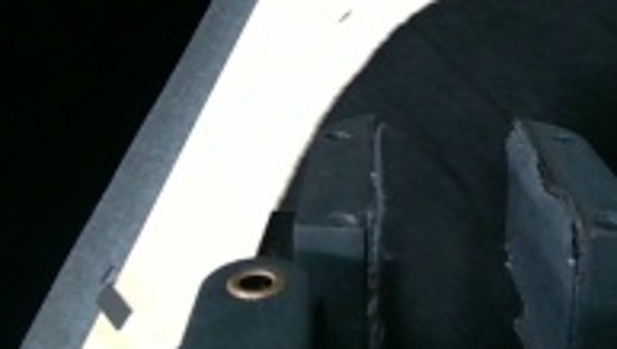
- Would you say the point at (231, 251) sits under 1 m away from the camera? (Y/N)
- Y
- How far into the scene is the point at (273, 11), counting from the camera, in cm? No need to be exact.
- The camera is 64 cm from the point at (273, 11).
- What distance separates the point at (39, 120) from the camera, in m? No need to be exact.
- Close to 1.24 m.
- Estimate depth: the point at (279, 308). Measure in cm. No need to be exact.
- Looks like 7 cm.
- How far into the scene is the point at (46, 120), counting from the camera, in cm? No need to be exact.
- Roughly 125 cm from the viewpoint.
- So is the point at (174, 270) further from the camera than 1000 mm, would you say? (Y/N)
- N
